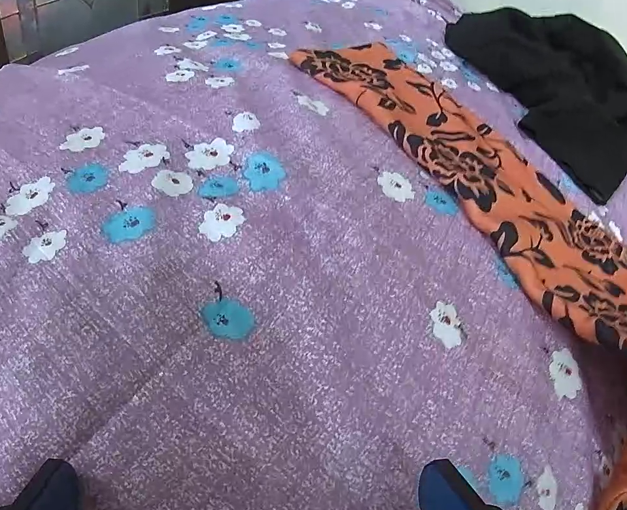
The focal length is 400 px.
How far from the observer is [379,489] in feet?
0.368

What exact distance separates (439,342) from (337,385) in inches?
2.03

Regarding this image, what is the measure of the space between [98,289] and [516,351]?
0.181 meters

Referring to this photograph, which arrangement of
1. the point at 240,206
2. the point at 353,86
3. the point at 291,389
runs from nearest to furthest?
the point at 291,389, the point at 240,206, the point at 353,86

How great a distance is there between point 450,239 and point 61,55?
33.5 centimetres

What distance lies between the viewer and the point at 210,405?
117 millimetres

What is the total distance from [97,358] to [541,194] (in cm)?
30.4

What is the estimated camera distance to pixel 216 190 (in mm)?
182

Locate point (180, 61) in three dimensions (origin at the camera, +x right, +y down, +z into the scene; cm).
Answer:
(-9.4, -15.6, 27.6)

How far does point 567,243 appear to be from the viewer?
9.44 inches

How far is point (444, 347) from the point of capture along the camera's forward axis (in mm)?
158

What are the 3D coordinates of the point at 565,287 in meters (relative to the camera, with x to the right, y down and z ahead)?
(0.148, 0.009, 0.202)

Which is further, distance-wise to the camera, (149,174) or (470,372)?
(149,174)

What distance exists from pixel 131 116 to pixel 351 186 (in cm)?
13.3

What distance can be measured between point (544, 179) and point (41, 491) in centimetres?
36.5

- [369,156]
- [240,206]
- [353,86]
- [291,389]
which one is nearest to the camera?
[291,389]

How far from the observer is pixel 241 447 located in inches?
4.34

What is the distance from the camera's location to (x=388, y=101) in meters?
0.280

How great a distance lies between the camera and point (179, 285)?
5.66 inches

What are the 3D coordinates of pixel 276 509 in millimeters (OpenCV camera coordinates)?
(-9, 73, 100)

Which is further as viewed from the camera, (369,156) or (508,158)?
(508,158)

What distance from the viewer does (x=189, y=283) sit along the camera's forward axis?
14.6cm

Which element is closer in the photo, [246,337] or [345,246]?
[246,337]
